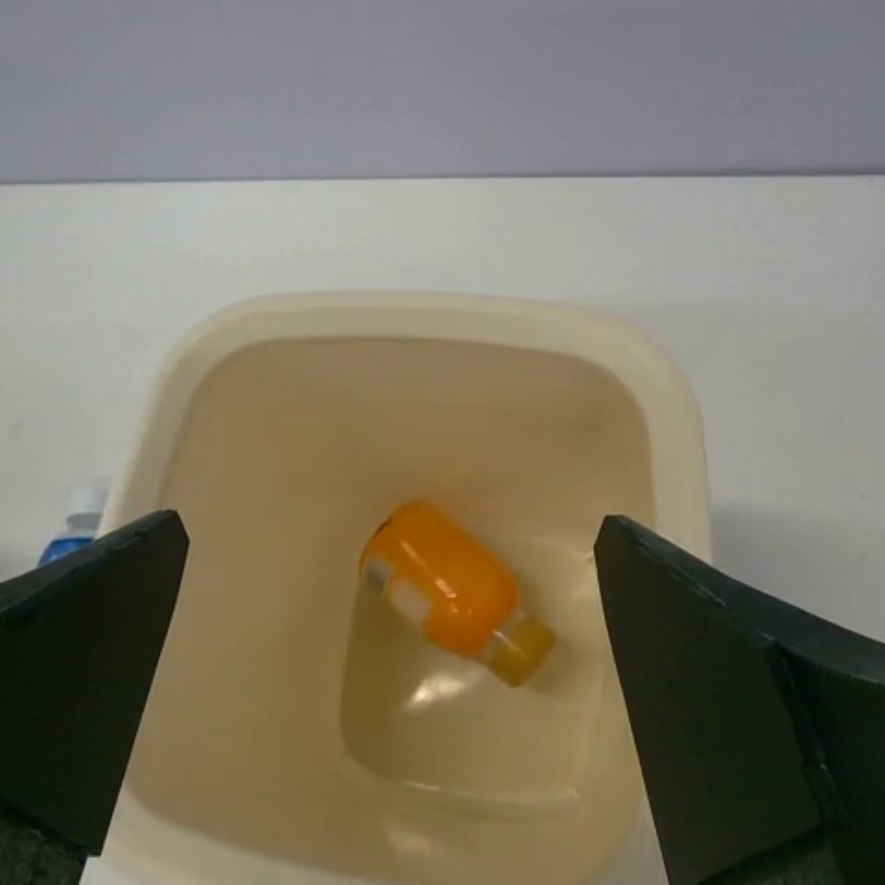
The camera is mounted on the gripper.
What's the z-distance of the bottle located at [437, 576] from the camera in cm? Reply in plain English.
Roughly 41.1 cm.
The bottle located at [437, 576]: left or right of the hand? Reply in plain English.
Hmm, right.
